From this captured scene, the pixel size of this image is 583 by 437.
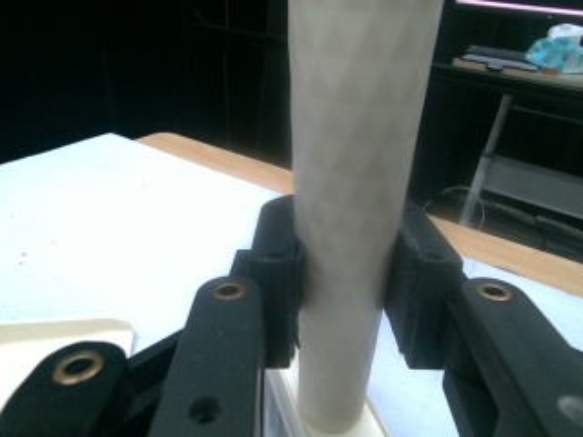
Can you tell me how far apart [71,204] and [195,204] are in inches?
4.79

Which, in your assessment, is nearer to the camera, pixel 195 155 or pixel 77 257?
pixel 77 257

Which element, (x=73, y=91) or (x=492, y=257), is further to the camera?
(x=73, y=91)

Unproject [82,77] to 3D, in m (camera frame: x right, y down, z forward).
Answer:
(-0.656, -0.445, 1.264)

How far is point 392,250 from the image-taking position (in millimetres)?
85

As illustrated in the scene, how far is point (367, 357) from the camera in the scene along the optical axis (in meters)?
0.103

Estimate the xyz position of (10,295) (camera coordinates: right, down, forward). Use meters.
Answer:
(-0.203, 0.056, 0.292)

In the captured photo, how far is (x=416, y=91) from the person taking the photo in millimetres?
67

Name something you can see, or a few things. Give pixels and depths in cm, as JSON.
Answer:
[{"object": "cream hand brush", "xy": [357, 137], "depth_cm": 6.8}]

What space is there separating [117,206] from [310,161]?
38.1 centimetres

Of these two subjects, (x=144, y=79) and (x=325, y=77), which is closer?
(x=325, y=77)

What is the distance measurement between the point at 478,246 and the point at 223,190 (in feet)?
0.949

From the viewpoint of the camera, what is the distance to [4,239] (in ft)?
1.146

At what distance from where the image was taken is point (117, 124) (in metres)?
1.424

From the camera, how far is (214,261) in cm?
34.3

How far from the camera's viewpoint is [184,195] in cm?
44.0

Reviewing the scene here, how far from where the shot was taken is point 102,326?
27.3cm

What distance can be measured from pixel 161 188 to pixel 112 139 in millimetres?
174
